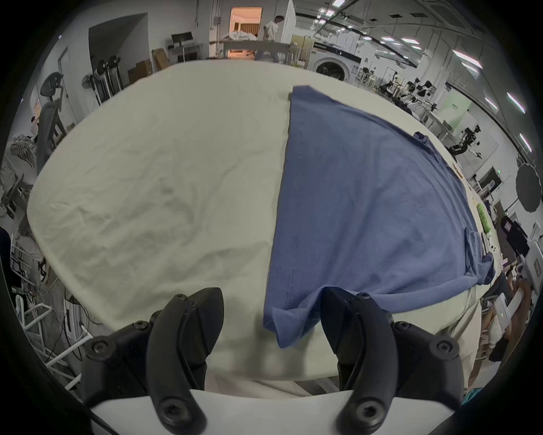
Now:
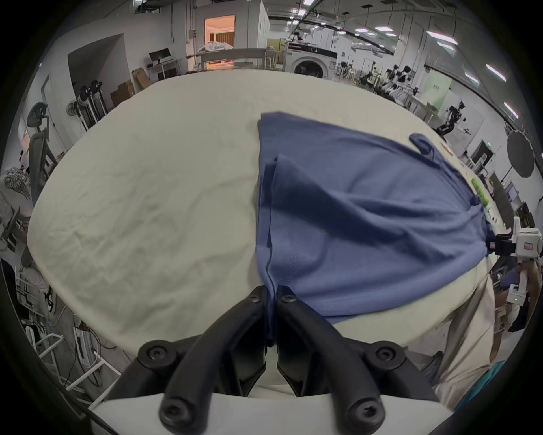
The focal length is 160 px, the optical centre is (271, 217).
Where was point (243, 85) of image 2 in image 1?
[267, 77]
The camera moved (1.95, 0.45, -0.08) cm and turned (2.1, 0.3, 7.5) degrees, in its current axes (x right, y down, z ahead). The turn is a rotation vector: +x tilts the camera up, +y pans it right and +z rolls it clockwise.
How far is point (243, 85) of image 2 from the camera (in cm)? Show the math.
Match in image 1: (267, 77)
Lens distortion: too large to triangulate
Estimated depth ≈ 41.0 cm
